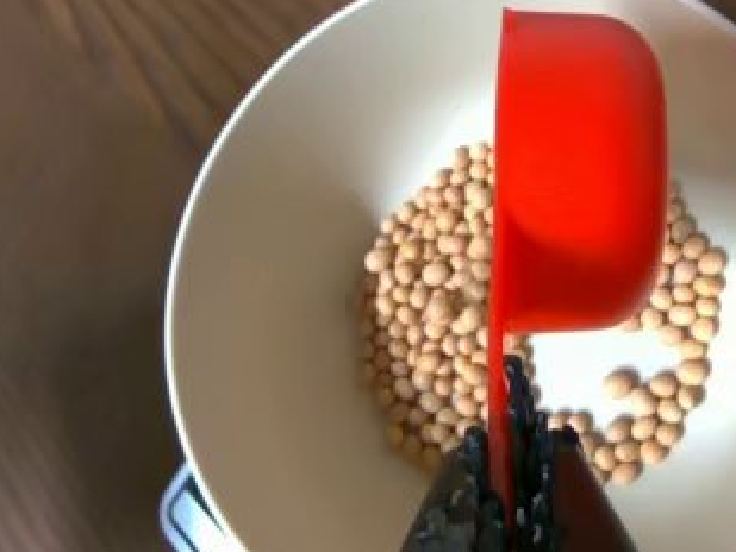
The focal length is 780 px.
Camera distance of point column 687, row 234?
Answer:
Approximately 213mm.
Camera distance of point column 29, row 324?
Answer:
Approximately 378mm.
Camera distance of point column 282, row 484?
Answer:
Approximately 212mm.
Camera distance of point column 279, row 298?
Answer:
Approximately 236mm.
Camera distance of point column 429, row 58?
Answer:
Approximately 220mm.
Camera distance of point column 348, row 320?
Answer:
Approximately 253mm.
